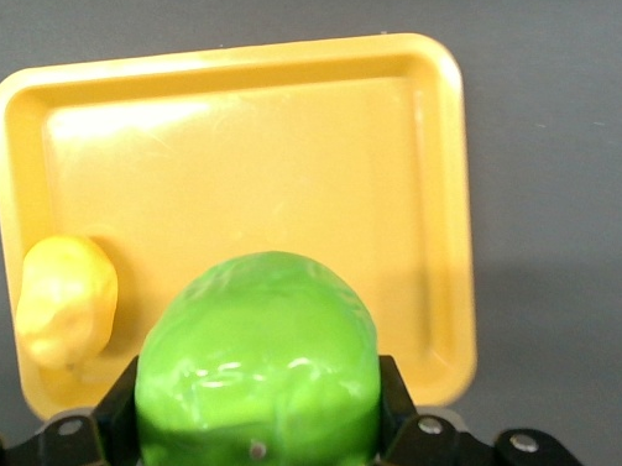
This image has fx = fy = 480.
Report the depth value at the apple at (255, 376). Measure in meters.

~0.13 m

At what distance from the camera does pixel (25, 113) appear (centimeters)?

~33 cm

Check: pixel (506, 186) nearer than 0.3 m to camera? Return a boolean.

false

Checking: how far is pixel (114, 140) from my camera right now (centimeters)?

~35 cm

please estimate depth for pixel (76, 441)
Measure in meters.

~0.11 m

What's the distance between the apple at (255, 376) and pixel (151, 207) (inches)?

~10 in

